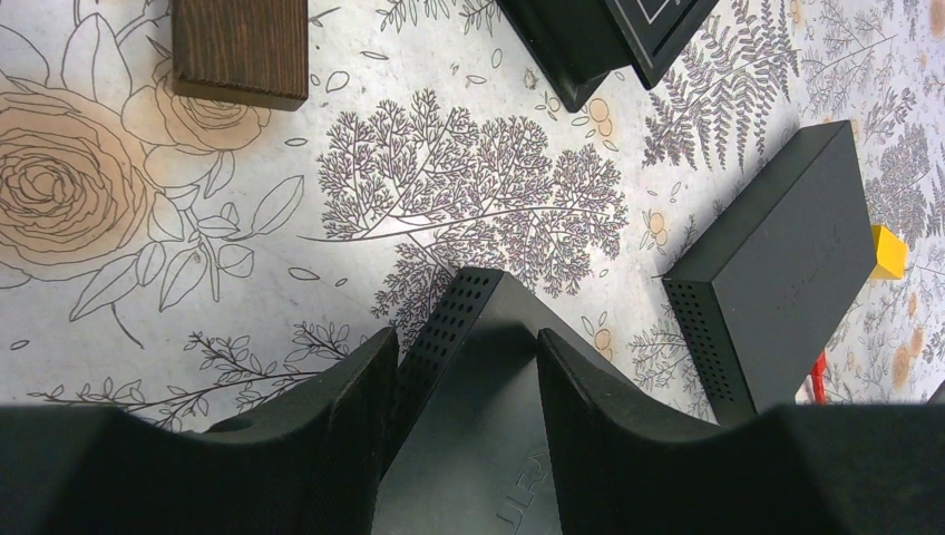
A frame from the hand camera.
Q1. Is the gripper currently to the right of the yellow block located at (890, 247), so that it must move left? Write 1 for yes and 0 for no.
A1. 0

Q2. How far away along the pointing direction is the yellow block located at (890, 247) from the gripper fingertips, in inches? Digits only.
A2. 5.3

